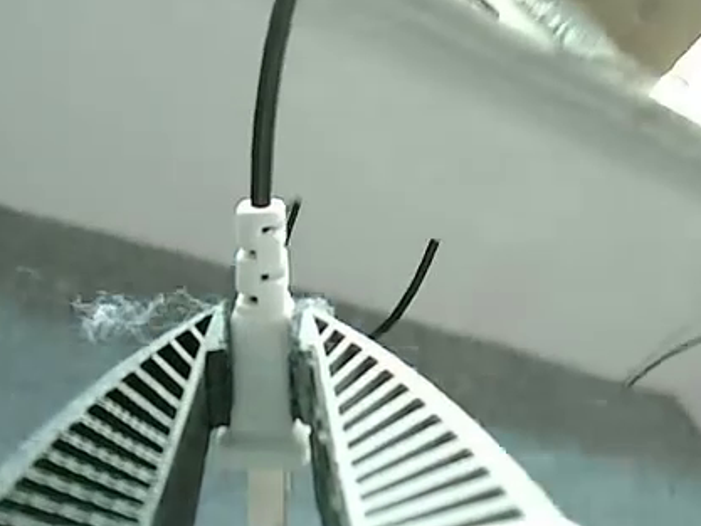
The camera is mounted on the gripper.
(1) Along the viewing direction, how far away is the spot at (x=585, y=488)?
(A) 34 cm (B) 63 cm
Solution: B
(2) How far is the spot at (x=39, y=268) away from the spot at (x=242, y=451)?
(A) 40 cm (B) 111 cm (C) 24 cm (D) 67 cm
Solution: A
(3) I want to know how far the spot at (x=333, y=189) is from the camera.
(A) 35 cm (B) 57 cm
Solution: B
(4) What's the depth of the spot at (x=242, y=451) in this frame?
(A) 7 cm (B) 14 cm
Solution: B
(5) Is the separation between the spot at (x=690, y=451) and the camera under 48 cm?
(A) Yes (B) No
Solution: B
